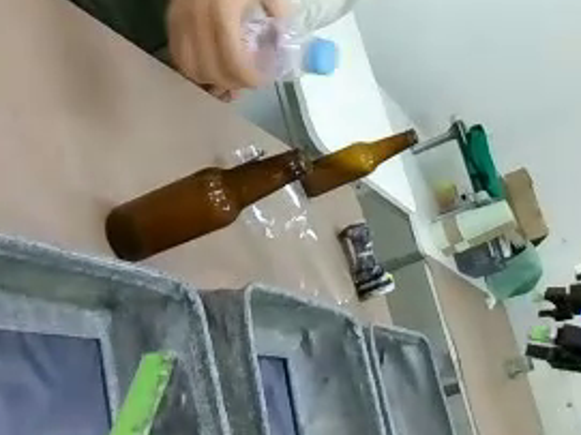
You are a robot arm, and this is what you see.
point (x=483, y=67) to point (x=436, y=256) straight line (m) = 1.2
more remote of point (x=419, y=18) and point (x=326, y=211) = point (x=419, y=18)
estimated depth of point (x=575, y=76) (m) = 3.2
